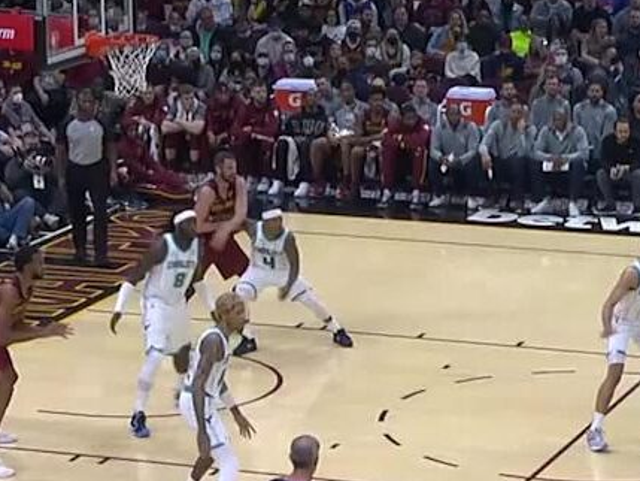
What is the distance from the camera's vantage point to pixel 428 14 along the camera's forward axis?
30.2 metres

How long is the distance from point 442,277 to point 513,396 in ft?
13.6

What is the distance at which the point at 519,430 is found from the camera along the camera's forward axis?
1855 centimetres

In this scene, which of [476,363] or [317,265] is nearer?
[476,363]

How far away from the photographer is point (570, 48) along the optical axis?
28.9 metres

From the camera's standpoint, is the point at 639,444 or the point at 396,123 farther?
the point at 396,123

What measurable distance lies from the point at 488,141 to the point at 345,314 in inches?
199

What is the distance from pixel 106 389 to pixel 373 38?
34.8 ft

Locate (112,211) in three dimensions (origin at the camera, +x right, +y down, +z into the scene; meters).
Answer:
(-2.20, -0.31, 26.36)

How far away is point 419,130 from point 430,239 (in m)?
2.05

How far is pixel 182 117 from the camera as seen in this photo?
27688mm

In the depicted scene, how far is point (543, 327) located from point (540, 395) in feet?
6.84

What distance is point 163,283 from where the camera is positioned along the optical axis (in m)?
18.2

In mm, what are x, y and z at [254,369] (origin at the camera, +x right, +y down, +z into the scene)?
(-535, 1052, 20181)

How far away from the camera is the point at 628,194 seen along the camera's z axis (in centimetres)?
2620

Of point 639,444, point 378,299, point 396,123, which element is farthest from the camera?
point 396,123

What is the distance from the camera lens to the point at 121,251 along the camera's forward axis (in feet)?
79.8

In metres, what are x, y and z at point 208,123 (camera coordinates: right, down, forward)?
(-1.25, -1.31, 27.73)

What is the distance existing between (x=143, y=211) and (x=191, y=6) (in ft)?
17.6

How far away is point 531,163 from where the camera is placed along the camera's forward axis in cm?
2635

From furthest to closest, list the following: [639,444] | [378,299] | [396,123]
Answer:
[396,123] → [378,299] → [639,444]

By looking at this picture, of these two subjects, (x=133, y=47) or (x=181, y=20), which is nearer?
(x=133, y=47)

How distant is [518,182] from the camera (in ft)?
86.8
